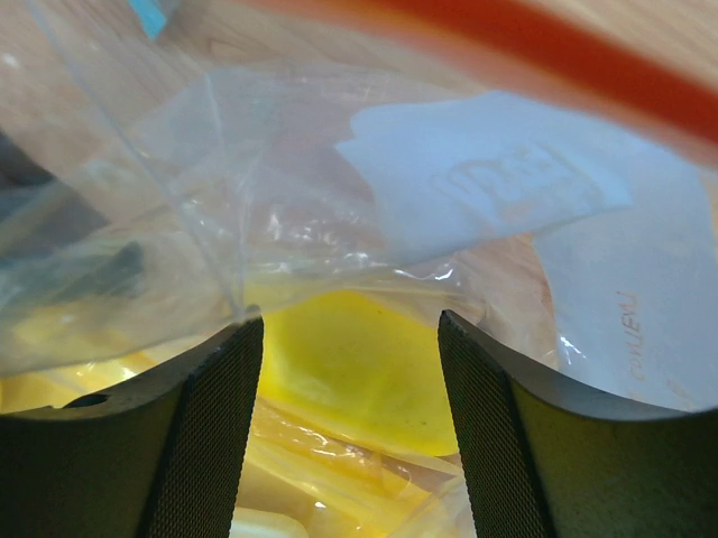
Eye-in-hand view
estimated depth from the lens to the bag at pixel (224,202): 8.7 inches.
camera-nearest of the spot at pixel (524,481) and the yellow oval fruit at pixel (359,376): The spot at pixel (524,481).
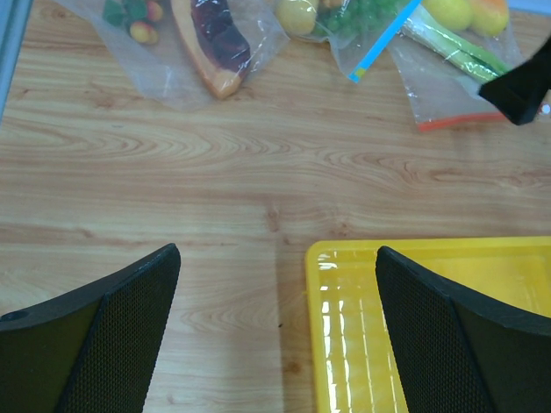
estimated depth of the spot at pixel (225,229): 16.0 inches.
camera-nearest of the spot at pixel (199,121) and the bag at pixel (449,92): The spot at pixel (199,121).
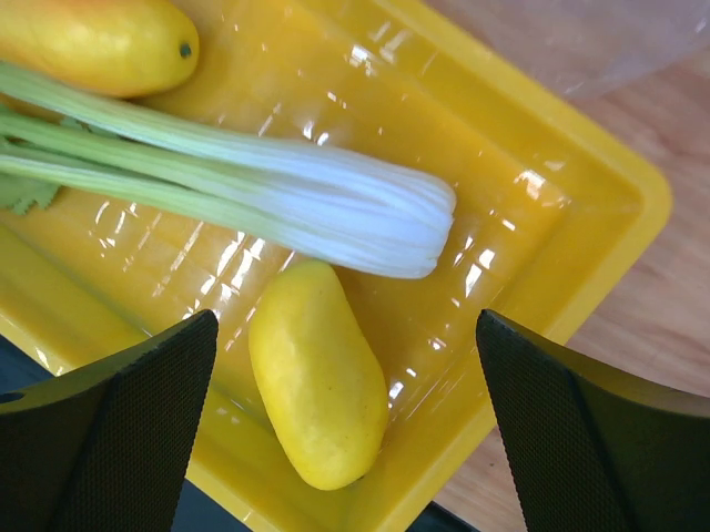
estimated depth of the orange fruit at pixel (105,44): 8.1 inches.
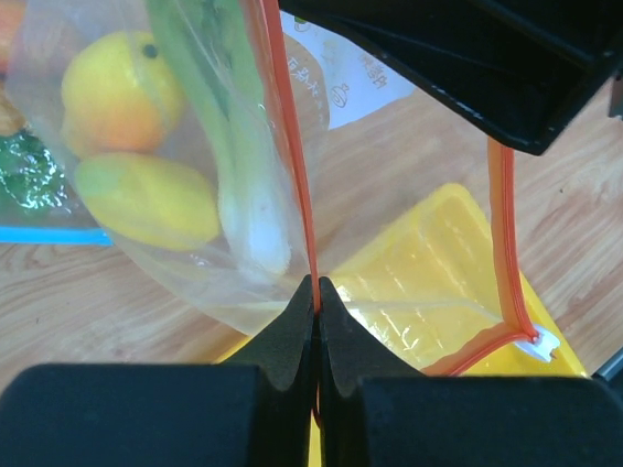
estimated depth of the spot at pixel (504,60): 3.5 inches.
